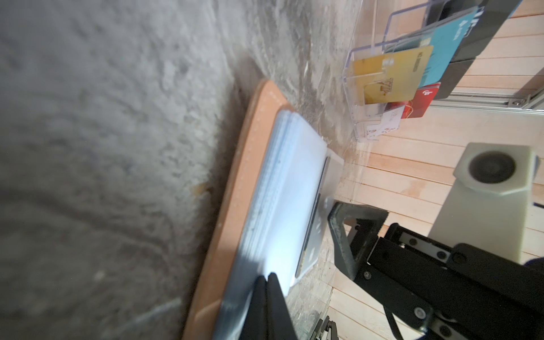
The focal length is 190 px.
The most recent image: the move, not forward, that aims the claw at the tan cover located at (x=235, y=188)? Left by 0.010 m; up by 0.055 m.
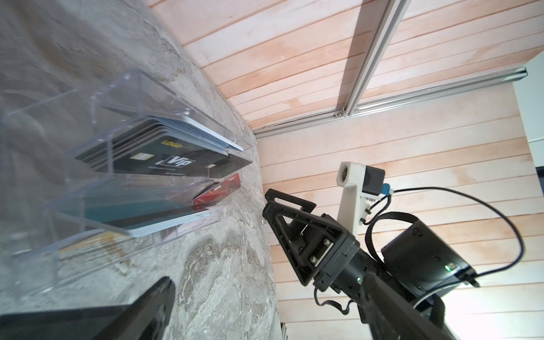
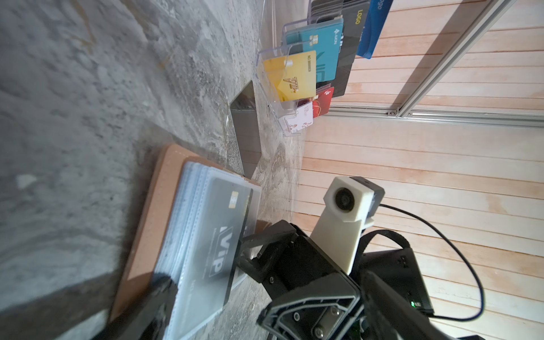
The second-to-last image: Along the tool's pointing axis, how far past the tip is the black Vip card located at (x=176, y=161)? Roughly 0.076 m.
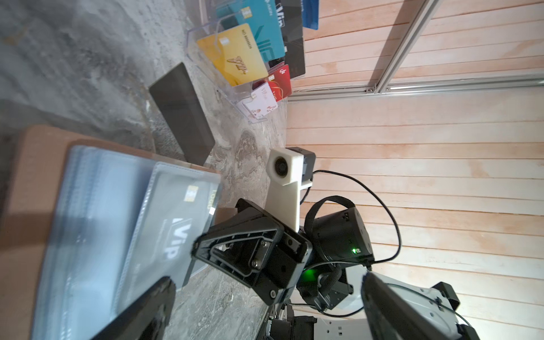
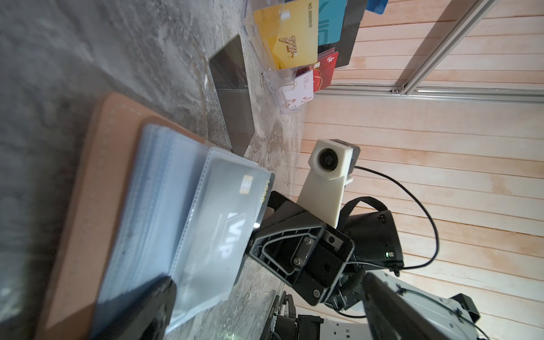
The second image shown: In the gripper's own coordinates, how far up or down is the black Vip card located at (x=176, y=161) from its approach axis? Up by 0.030 m.
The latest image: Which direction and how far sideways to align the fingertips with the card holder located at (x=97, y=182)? Left by 0.049 m.
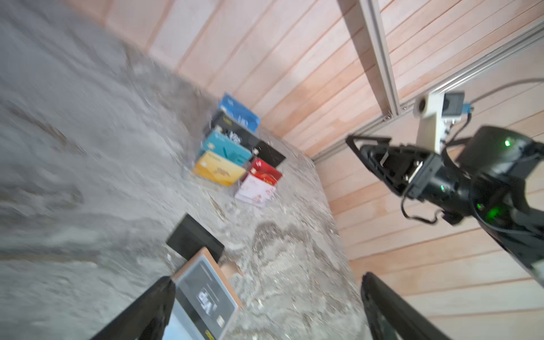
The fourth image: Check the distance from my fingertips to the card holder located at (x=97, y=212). Roughly 0.090 m.
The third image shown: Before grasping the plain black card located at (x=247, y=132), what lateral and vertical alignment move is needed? Left by 0.016 m; up by 0.037 m.
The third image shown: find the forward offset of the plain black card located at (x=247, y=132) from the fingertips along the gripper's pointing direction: Roughly 0.127 m.
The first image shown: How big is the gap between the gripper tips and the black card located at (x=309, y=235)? Roughly 0.060 m.
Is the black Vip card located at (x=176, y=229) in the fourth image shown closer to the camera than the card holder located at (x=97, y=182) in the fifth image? Nope.
